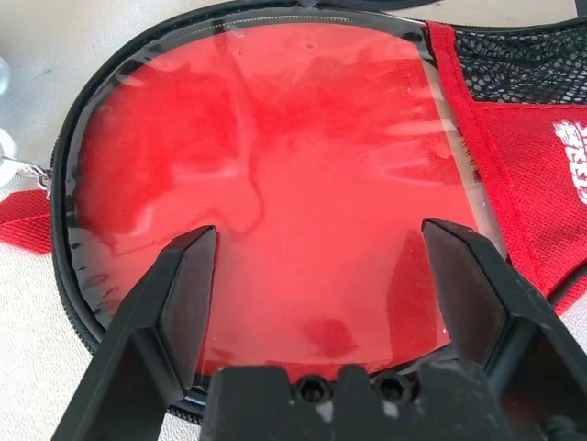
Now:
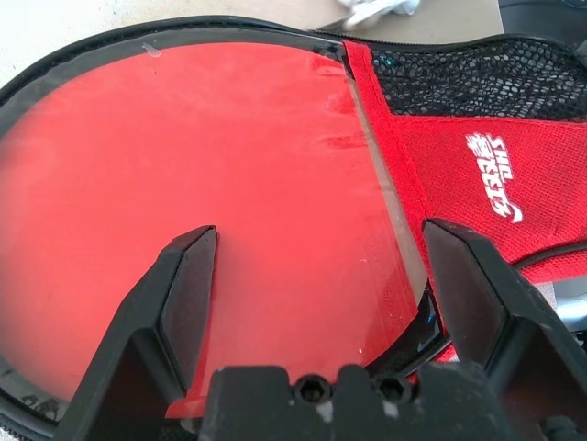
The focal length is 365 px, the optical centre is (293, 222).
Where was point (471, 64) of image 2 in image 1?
[559, 47]
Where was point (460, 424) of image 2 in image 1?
on the gripper
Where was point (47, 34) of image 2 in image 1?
[125, 15]
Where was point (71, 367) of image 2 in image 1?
hidden
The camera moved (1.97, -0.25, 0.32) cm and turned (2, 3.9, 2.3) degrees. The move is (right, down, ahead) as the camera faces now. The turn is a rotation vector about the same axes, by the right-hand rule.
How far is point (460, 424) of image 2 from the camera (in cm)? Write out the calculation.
Match in image 1: it moves with the camera, so can't triangulate
Estimated depth ≈ 5.3 cm
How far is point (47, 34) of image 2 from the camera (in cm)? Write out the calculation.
Match in image 1: (125, 15)
Lens distortion: small
With the camera's turn undone = (125, 15) rotated by (-2, -3.9, -2.3) degrees = (89, 32)
Parallax in x = 89 - 47 = 42 px
Pixels from centre = 89 - 293 = -204 px
Depth = (focal length * move right - pixels from centre * move ahead) / parallax = (365 * 1.97 - (-204) * 0.32) / 42 = (719.05 - (-65.28)) / 42 = 784.33 / 42 = 18.7 cm
